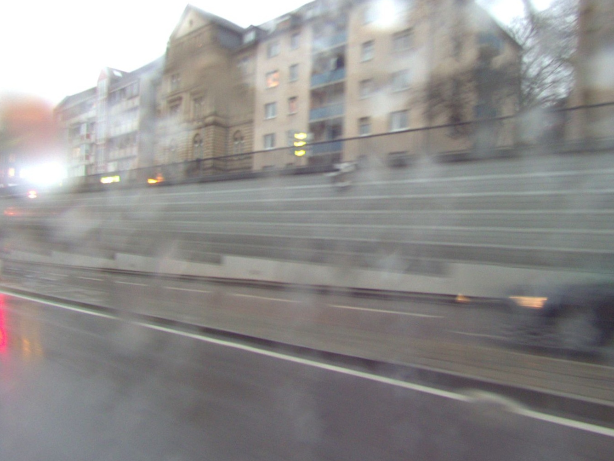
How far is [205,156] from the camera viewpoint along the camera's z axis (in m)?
47.8

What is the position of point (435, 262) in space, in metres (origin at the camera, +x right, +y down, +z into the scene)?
(4.16, 1.01, 14.60)

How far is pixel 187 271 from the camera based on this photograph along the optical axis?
24739mm

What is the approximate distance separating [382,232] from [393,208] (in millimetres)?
905

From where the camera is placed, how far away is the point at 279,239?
781 inches

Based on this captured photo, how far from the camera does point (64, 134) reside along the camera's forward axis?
7572 cm

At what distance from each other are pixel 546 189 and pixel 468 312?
4.12 m

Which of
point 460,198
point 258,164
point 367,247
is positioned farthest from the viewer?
point 258,164

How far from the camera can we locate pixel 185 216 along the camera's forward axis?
25.2 m

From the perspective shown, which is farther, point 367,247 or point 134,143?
point 134,143

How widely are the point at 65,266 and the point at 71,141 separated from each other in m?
43.6

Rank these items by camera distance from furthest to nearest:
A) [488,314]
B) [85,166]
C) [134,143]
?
1. [85,166]
2. [134,143]
3. [488,314]

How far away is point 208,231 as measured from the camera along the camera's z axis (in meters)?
23.5

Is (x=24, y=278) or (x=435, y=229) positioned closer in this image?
(x=435, y=229)

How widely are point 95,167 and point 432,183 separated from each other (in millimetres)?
61258

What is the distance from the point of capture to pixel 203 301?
23685 mm

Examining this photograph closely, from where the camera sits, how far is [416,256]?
15077 millimetres

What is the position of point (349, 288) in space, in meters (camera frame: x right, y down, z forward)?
(1.59, 2.08, 16.97)

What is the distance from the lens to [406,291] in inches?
600

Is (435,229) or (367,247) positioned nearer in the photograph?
(435,229)

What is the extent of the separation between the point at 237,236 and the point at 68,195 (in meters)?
21.7

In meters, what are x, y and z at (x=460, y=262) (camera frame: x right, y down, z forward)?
(4.76, 0.97, 13.97)

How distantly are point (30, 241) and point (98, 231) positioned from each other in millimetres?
15111
